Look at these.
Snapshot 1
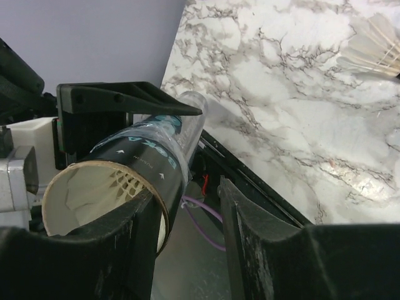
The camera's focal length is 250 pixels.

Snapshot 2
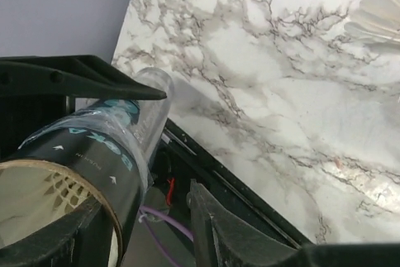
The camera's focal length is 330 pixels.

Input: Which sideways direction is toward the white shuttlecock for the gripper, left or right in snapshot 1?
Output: right
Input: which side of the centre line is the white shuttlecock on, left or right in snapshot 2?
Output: right
